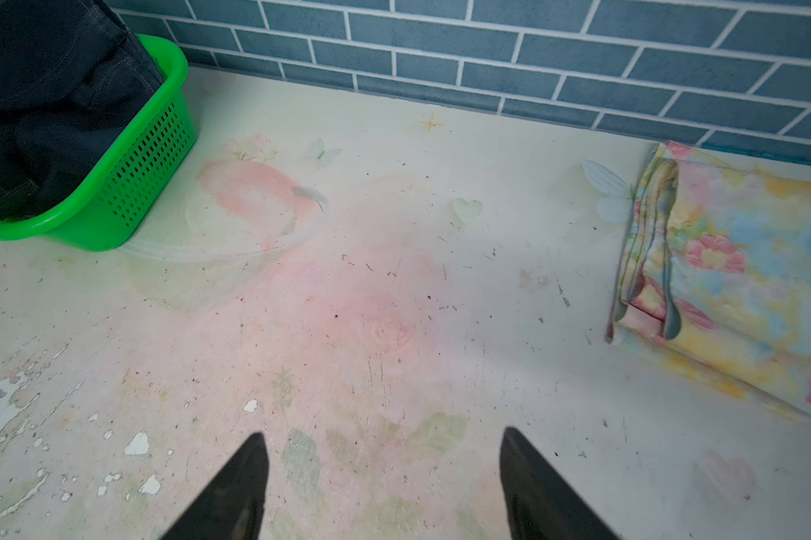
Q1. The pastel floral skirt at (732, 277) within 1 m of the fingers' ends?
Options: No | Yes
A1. Yes

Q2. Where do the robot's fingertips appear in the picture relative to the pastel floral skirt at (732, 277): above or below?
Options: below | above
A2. below

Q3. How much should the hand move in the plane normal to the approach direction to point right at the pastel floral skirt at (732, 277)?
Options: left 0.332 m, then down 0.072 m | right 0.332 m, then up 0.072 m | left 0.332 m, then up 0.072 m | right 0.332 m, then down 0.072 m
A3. right 0.332 m, then down 0.072 m

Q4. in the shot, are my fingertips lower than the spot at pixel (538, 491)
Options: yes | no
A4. no

